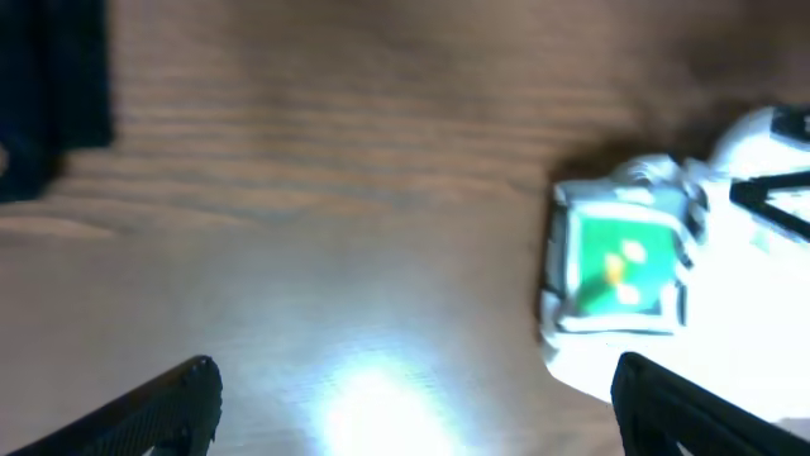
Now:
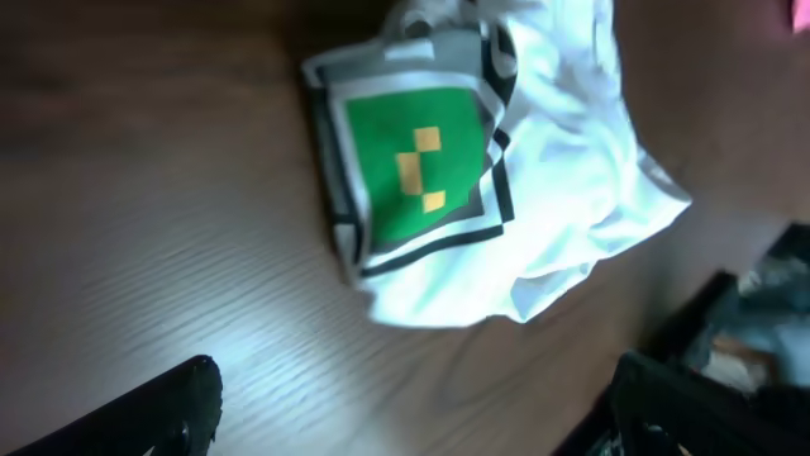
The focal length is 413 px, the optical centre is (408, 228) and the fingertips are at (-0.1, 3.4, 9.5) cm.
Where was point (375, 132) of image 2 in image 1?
[596, 240]
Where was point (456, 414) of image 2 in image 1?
out of view
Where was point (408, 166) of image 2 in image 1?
[614, 267]
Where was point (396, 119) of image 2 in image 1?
[614, 235]
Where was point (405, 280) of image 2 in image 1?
[589, 347]
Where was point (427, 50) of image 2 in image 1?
[645, 196]
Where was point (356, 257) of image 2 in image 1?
[556, 316]
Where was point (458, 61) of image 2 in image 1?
[666, 207]
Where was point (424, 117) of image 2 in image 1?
[634, 238]
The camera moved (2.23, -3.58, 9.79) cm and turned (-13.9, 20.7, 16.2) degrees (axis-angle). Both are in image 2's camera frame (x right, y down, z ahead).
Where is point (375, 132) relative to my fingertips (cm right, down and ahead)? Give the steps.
In image 1: (596, 240)
Lens distortion: small
Without the rotation = (596, 240) rotated by (13.9, -20.7, -16.2) degrees = (422, 112)
Shift in x = 422 - 375 = 47 px
Pixels from centre = 422 - 408 = 14 px
Depth = (focal length × move right - pixels from centre × move ahead) / shift = (413 × 2.23 - 14 × 9.79) / 47 = (920.99 - 137.06) / 47 = 783.93 / 47 = 16.7 cm
Right of the camera = (x - centre x) × depth / focal length = (375 - 408) × 16.7 / 413 = -1.3 cm
Down from the camera = (y - centre y) × depth / focal length = (132 - 228) × 16.7 / 413 = -3.9 cm
Offset = (right, down, depth) - fingertips = (-1.3, -3.9, 16.7) - (-0.1, 3.4, 9.5) = (-1.2, -7.3, 7.2) cm
If I closed now, would that point be between the fingertips? no
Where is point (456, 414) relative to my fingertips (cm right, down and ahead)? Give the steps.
In image 1: out of view, so can't triangulate
Estimated depth ≈ 29.3 cm
Right of the camera = (x - centre x) × depth / focal length = (456 - 408) × 29.3 / 413 = 3.4 cm
Down from the camera = (y - centre y) × depth / focal length = (414 - 228) × 29.3 / 413 = 13.2 cm
Offset = (right, down, depth) - fingertips = (3.4, 13.2, 29.3) - (-0.1, 3.4, 9.5) = (3.5, 9.8, 19.8) cm
If I closed now, would that point be between the fingertips? no
